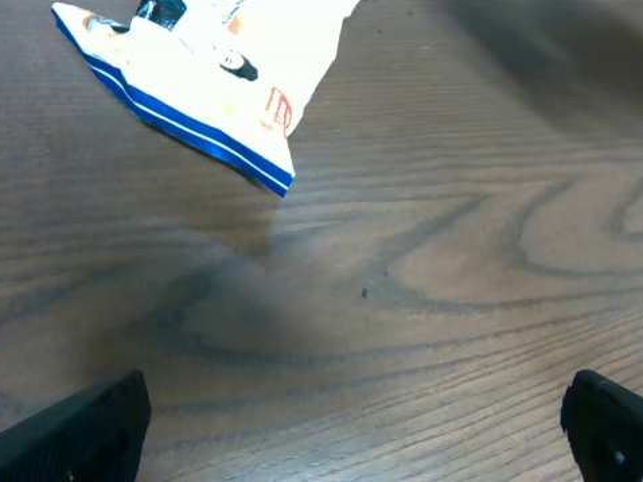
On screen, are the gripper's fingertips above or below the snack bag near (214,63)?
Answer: Below
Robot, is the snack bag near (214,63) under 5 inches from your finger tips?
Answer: No
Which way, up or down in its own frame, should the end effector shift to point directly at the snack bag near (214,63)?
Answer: Up
